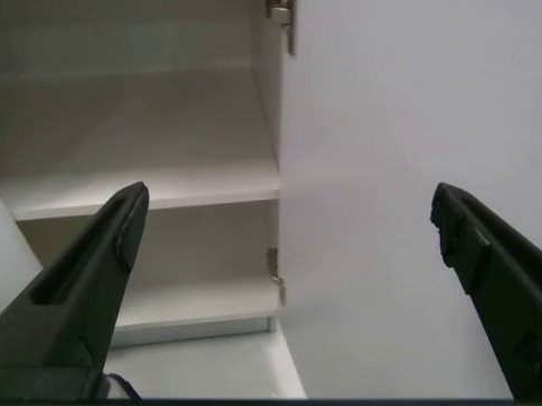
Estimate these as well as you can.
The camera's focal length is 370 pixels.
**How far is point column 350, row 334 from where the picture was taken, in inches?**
14 in

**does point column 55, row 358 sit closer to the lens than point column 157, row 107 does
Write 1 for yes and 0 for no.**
1

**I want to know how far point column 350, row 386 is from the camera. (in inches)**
15 in

